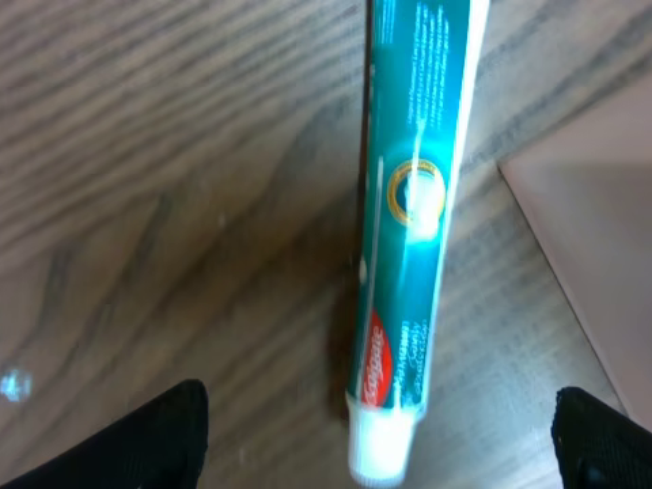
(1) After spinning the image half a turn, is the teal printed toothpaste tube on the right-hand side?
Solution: No.
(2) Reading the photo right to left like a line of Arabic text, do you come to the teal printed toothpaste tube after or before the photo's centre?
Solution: Before.
